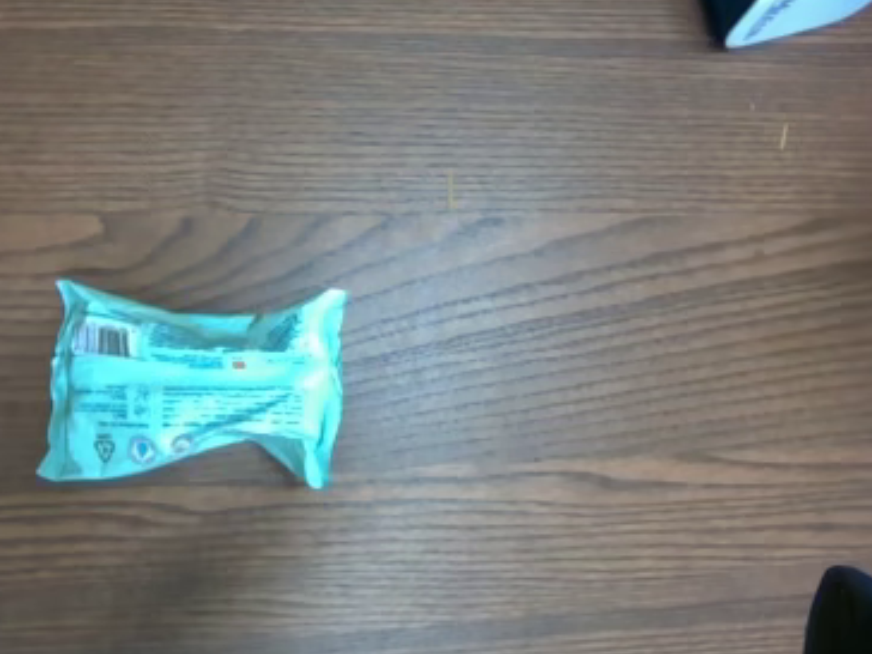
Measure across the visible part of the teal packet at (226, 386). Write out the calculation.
Physical span ≈ 12.3 cm
Opposite edges: (52, 380), (341, 390)
Apparent span = √((341 − 52)² + (390 − 380)²) = 289 px
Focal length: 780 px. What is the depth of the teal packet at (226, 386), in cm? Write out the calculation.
Distance = focal length × physical span / apparent span = 780 × 12.3 / 289 = 33.2 cm
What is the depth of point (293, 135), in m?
0.367
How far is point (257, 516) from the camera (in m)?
0.351
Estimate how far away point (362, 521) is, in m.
0.358
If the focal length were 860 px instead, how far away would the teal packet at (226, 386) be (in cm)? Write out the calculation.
Distance = focal length × physical span / apparent span = 860 × 12.3 / 289 = 36.6 cm
